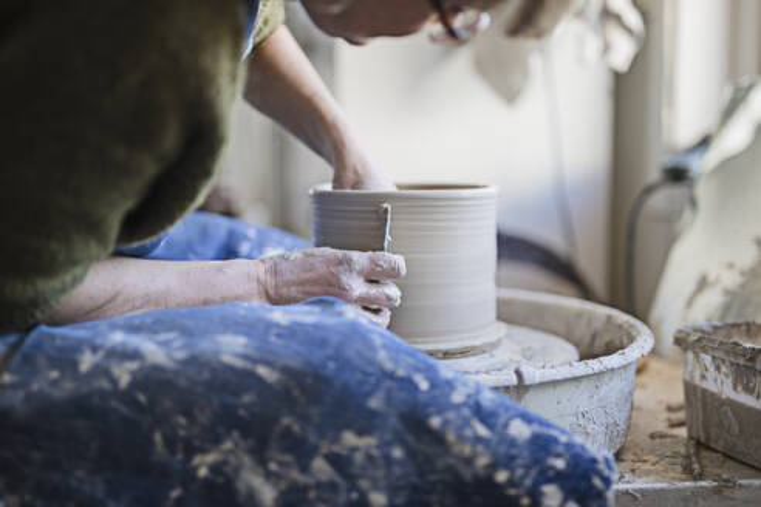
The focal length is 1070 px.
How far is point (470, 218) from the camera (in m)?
1.094
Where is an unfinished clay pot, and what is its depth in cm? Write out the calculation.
Pixel: (429, 255)
Opposite edges: (328, 186), (501, 334)
Span in pixels = sqrt((501 - 328)^2 + (334 - 186)^2) = 228 px
Actual span: about 23.2 cm
Distance from the camera = focal length * actual span / span in pixels = 1070 * 23.2 / 228 = 108.9 cm
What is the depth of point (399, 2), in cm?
84.4
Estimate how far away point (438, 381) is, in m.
0.837
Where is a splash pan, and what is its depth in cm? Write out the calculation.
Pixel: (582, 381)
Opposite edges: (508, 289), (628, 427)
Span in pixels = sqrt((628 - 508)^2 + (427 - 289)^2) = 183 px
Actual span: about 17.5 cm
Distance from the camera = focal length * actual span / span in pixels = 1070 * 17.5 / 183 = 102.3 cm
